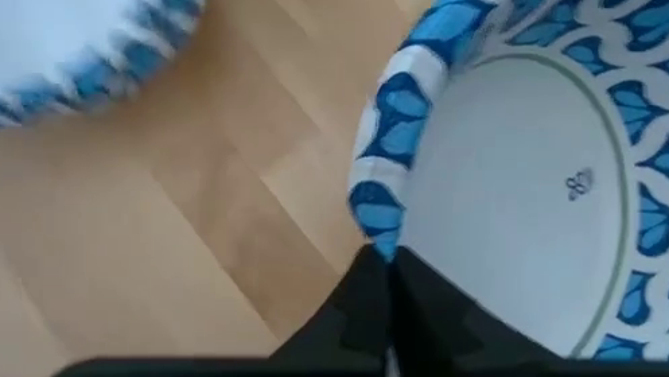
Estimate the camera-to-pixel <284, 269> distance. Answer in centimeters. Maybe 24.8cm.
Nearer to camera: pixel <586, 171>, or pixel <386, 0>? Pixel <586, 171> is closest.
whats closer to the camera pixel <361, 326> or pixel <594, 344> pixel <361, 326>
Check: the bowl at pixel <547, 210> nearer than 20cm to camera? Yes
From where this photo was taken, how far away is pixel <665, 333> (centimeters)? Maybe 15.9cm.
